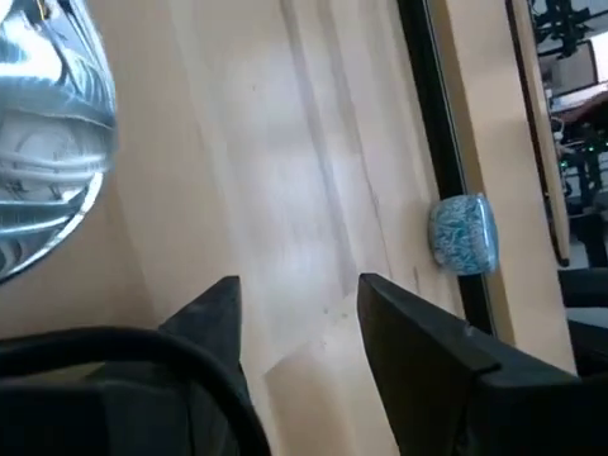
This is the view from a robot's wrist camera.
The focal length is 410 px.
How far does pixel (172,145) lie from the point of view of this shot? Around 12.7 cm
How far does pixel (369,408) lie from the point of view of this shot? Around 20.8 cm
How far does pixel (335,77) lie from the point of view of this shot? Around 23.2 cm
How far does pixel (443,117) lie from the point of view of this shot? Around 37.6 cm
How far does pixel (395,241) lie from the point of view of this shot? Around 27.1 cm
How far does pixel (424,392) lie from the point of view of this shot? Around 7.2 cm
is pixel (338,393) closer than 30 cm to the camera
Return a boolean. True
